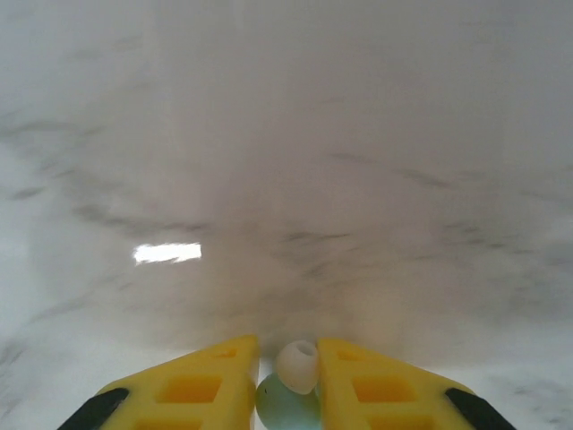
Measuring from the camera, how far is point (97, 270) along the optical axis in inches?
3.49

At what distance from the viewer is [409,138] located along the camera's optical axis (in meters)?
0.069

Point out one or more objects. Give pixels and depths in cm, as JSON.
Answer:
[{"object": "teal earbud", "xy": [287, 405], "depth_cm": 8.4}]

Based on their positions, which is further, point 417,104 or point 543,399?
point 543,399

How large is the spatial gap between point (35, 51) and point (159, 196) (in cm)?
3.6

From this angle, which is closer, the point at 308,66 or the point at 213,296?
the point at 308,66

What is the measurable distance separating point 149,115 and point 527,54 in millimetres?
72

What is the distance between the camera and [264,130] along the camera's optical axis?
71 millimetres

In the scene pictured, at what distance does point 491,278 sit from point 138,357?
0.096 m

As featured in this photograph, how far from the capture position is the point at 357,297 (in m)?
0.086

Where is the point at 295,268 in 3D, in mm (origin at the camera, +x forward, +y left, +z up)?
(84, -2, -13)

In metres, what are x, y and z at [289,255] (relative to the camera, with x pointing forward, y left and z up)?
(0.082, 0.000, -0.010)

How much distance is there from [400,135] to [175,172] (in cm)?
4.8

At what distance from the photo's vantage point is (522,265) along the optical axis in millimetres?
79

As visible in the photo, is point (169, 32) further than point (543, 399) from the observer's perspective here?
No

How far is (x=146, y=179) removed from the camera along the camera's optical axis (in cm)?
7.7

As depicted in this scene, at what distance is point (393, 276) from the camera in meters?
0.083

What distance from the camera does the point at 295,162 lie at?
0.240ft
